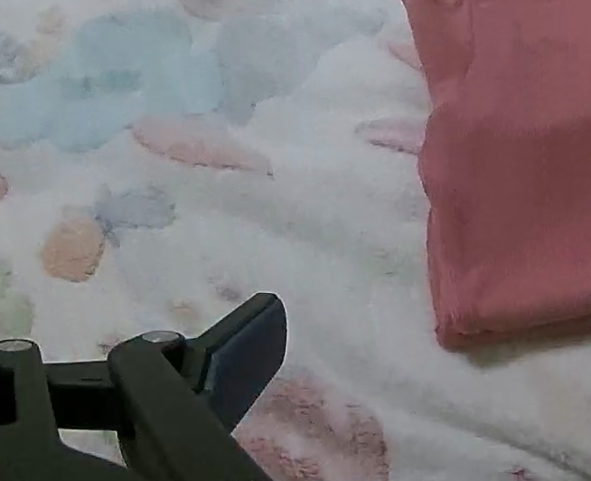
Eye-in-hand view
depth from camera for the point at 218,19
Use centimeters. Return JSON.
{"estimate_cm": 46.2}
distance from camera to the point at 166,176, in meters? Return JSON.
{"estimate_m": 0.341}
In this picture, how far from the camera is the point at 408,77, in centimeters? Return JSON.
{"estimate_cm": 38.1}
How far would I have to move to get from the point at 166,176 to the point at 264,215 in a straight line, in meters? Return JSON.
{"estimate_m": 0.060}
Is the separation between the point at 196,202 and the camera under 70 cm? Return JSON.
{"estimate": true}
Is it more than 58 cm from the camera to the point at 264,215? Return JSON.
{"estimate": false}
